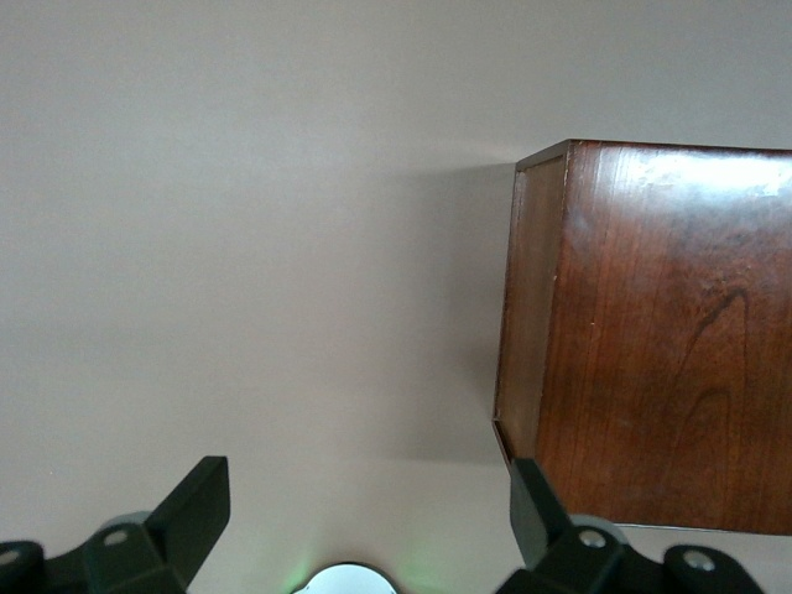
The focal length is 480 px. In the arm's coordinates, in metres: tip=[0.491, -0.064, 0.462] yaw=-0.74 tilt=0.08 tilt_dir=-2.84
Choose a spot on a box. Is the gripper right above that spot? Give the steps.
Box: at (667, 333)
Going straight down, the gripper lands at: (405, 295)
Offset right in the image: about 0.231 m
Offset up in the image: about -0.007 m
Image right, in the arm's axes = (cos(yaw), sin(yaw)) = (cos(-0.74), sin(-0.74)) = (0.738, -0.674)
Image up, in the arm's axes = (-sin(yaw), cos(yaw)) = (0.674, 0.738)
Move = offset right * image right + offset up * image up = 0.231 * (0.738, -0.674) + (-0.007) * (0.674, 0.738) = (0.166, -0.161) m
Goal = tip + move = (0.491, -0.064) + (0.166, -0.161) = (0.657, -0.225) m
Length of the move = sqrt(0.166^2 + (-0.161)^2) = 0.231 m
Lined up (within 0.02 m)? 0.231 >= 0.02, so no
